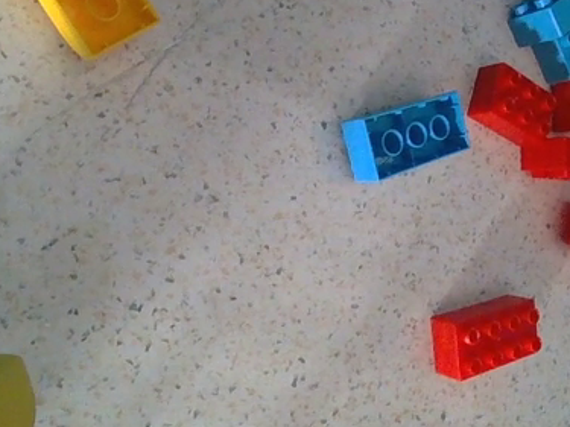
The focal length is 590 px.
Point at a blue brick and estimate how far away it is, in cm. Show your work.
Pixel: (397, 140)
Edge pixels: (398, 108), (415, 166)
Apparent size = sqrt((415 - 398)^2 + (166 - 108)^2) = 60 px
Real size ≈ 3.1 cm
Depth = focal length * real size / apparent size = 590 * 3.1 / 60 = 30.5 cm
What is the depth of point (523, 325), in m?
0.332
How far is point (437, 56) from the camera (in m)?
0.334
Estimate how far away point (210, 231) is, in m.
0.263
